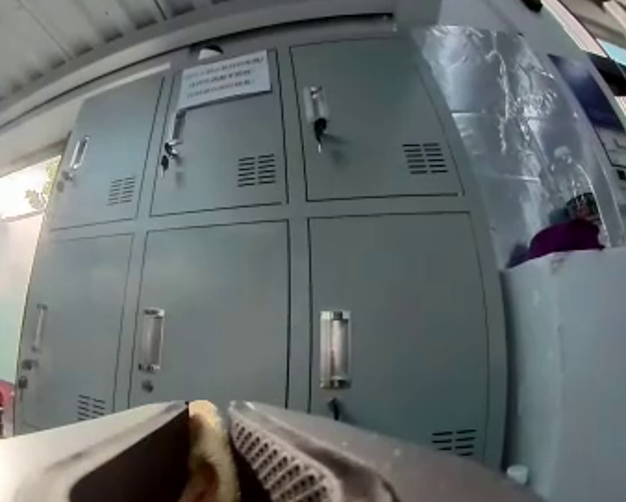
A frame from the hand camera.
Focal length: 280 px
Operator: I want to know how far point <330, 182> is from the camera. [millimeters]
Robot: about 474 mm
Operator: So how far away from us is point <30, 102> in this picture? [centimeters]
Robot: about 114.5 cm
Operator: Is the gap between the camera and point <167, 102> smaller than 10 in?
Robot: no
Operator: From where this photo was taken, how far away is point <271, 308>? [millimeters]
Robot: about 407 mm
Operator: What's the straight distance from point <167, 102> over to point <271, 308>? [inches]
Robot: about 21.0 in
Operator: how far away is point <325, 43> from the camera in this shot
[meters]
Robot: about 0.595 m
